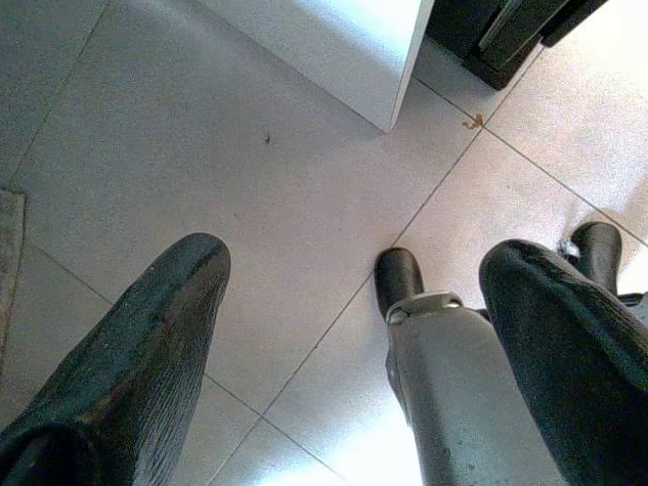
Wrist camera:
<question>Please tell me the depth of the surface at (377, 75) as seen from the camera. (Unit: cm) Roughly is fine. Answer in a sentence.</question>
<answer>The distance from the camera to the surface at (377, 75) comes out to 36 centimeters.</answer>
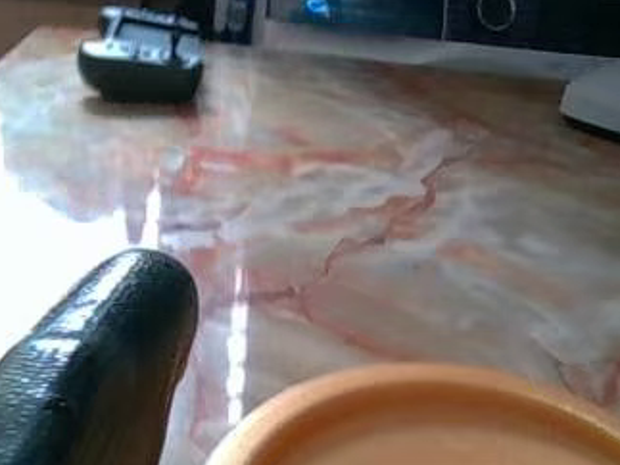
<question>Please tell me the depth of the surface at (321, 231) as seen from the camera. (Unit: cm) Roughly is fine. Answer in a sentence.</question>
<answer>The distance from the camera to the surface at (321, 231) comes out to 42 centimeters.</answer>
